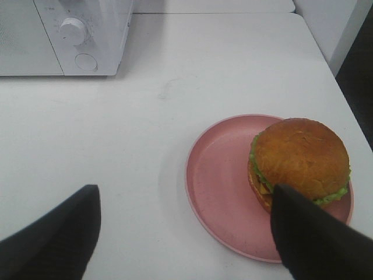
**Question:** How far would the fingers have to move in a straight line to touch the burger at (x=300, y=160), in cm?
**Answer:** Distance is 21.1 cm.

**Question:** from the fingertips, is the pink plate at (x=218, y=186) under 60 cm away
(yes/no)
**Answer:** yes

